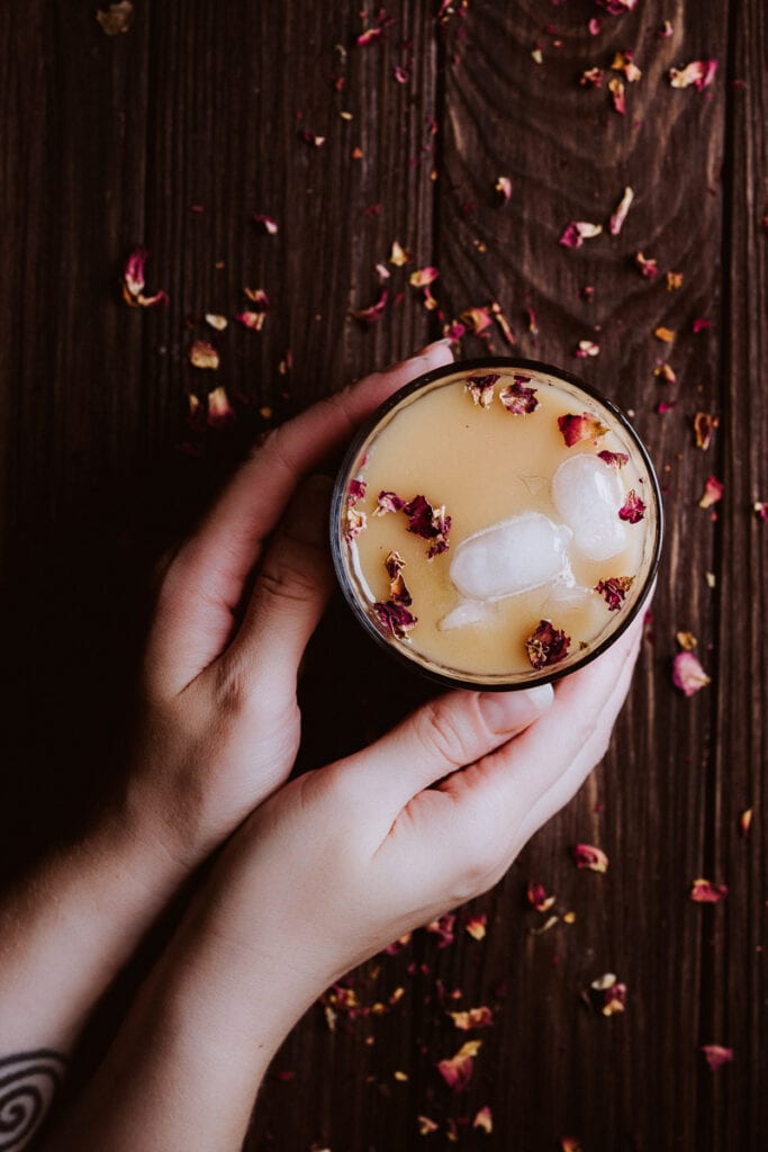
The estimated depth of the glass rim from the camera is 15 in.
The width of the glass rim is 3 in.
